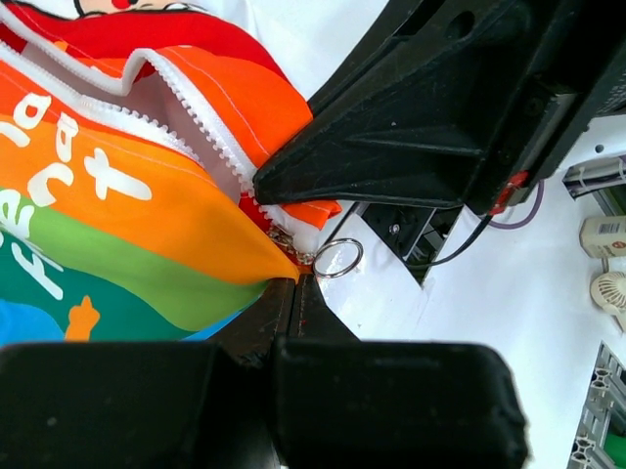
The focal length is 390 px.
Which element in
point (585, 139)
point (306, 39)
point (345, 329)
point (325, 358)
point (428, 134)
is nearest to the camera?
point (325, 358)

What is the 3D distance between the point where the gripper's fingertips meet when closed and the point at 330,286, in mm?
239

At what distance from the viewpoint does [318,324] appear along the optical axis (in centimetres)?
9.3

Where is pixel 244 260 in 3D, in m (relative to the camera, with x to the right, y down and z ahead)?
(-0.024, 0.008, 0.136)

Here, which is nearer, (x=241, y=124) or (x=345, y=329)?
(x=345, y=329)

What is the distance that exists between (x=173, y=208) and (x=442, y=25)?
0.104 meters

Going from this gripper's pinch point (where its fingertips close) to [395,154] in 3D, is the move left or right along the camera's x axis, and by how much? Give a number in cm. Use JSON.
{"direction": "right", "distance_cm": 3.7}

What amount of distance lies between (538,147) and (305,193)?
0.081 metres

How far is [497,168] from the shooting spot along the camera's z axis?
13.6 cm

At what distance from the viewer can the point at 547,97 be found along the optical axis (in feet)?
0.379

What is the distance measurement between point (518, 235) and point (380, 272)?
0.900ft

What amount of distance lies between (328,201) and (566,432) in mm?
628

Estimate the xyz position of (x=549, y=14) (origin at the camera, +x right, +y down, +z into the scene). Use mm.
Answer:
(65, -62, 104)

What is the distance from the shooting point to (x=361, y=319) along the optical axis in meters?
0.399

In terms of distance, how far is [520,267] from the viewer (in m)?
0.556

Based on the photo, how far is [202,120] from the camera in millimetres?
125

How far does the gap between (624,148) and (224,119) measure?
1.187 feet

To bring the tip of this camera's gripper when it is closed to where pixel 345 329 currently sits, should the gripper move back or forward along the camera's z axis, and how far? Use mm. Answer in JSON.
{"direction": "back", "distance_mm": 58}

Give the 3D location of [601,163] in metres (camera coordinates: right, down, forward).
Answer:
(0.455, -0.118, 0.600)

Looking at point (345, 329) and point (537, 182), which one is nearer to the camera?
point (345, 329)

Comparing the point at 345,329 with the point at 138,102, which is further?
the point at 138,102

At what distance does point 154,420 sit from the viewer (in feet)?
0.100

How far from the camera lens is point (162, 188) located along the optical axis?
5.34 inches

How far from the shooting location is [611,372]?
0.632 m

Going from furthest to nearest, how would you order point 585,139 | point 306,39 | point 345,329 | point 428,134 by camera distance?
point 306,39 > point 585,139 > point 428,134 > point 345,329

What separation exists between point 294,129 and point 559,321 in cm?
62.4

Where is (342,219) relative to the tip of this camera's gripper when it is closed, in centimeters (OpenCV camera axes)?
(3.8, -3.7, 26.0)
